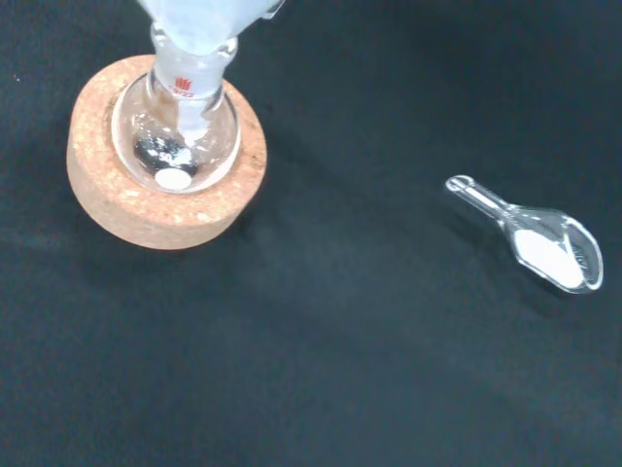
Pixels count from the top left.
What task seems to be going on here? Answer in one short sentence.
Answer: White powder seems to be getting transferred from a glass weighing scoop into a flask through a funnel.
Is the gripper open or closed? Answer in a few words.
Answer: Can't tell; no gripper clearly visible.
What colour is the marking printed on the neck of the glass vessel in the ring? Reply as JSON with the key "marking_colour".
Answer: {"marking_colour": "red"}
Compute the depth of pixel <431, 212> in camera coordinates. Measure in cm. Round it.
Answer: about 33 cm
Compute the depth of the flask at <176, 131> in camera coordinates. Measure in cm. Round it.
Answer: about 22 cm
